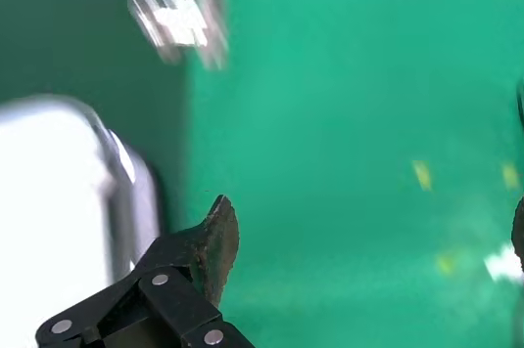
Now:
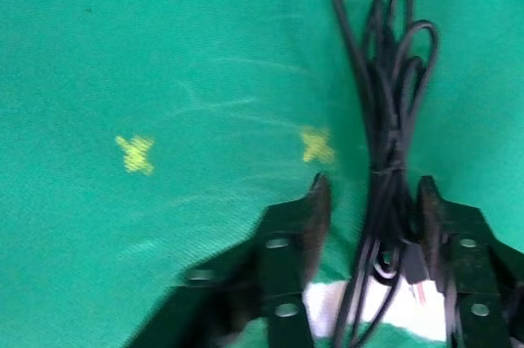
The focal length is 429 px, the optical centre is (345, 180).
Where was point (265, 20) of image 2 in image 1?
[481, 110]
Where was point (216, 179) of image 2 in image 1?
[458, 184]
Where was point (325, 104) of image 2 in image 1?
[511, 150]
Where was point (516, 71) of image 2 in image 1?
out of view
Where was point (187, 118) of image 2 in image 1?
[444, 153]
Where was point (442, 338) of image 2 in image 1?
out of view
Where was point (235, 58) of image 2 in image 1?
[467, 126]
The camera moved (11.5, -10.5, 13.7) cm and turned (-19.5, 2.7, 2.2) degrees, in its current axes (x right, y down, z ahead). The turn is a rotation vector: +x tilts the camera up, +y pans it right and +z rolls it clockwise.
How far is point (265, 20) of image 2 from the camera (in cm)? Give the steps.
Same point in image 1: (481, 110)
Lens distortion: small
Corrected for the turn = (481, 110) rotated by (19.5, -2.7, -2.2) degrees = (468, -59)
Disparity in x = 468 - 265 = 203 px
Pixels from centre = 468 - 345 = 123 px
Depth = (focal length * move right - pixels from centre * move ahead) / disparity = (429 * 11.5 - 123 * 13.7) / 203 = (4933.5 - 1685.1) / 203 = 3248.4 / 203 = 16.0 cm
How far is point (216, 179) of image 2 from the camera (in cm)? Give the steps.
Same point in image 1: (458, 184)
Lens distortion: small
Corrected for the turn = (458, 184) rotated by (19.5, -2.7, -2.2) degrees = (440, 29)
Disparity in x = 440 - 216 = 224 px
Pixels from centre = 440 - 345 = 95 px
Depth = (focal length * move right - pixels from centre * move ahead) / disparity = (429 * 11.5 - 95 * 13.7) / 224 = (4933.5 - 1301.5) / 224 = 3632 / 224 = 16.2 cm
